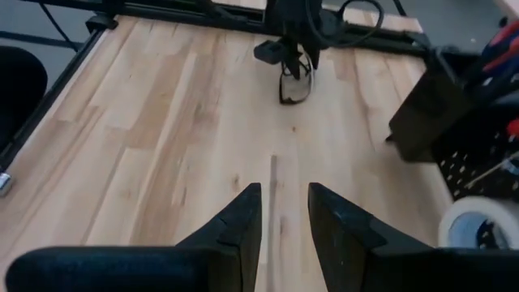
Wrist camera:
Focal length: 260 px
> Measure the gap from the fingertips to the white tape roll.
Around 32.1 centimetres.
